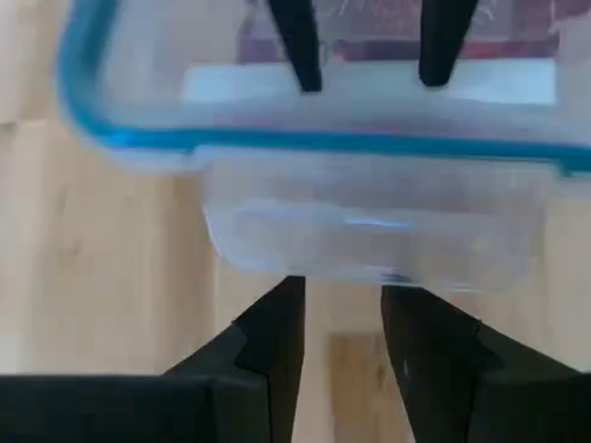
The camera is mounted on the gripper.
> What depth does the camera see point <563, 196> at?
5.8 inches
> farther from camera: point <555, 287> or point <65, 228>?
point <65, 228>
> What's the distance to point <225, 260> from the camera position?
6.3 inches
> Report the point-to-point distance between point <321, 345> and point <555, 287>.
3.4 inches
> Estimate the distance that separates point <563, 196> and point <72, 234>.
7.9 inches
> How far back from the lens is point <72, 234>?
6.9 inches
